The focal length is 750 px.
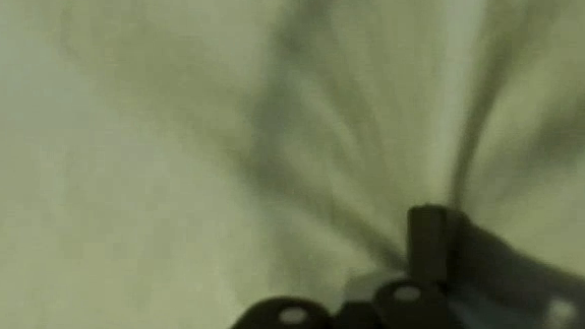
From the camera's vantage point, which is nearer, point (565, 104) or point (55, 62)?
point (565, 104)

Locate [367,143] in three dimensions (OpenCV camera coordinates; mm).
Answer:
(17, -5, 165)

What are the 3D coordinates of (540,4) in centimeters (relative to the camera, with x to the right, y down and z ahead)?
(5.2, -3.4, 15.1)

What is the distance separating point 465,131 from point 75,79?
0.317ft

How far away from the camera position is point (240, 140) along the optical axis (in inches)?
6.92

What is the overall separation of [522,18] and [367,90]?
0.122 feet

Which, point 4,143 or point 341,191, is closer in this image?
point 341,191

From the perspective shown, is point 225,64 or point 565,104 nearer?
point 565,104

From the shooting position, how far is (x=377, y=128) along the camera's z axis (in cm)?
16.5

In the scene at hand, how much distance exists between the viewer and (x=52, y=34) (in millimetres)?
194

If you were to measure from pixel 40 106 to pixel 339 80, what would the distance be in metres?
0.078

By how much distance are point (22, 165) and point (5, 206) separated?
11 millimetres

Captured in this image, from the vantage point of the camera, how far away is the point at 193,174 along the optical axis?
180 mm

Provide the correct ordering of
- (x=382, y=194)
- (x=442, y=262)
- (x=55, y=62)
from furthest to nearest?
(x=55, y=62)
(x=382, y=194)
(x=442, y=262)

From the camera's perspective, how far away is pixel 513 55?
0.151m

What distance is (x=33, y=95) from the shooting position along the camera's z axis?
0.198m

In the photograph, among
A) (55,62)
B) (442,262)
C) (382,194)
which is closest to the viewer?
(442,262)

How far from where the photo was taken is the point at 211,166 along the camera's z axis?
178 mm

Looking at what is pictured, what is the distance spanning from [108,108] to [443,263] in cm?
9.4

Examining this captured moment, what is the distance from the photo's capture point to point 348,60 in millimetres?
167

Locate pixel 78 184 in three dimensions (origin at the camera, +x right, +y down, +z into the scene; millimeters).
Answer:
(-51, 5, 192)

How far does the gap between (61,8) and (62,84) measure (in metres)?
0.018

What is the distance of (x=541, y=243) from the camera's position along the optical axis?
15.0cm
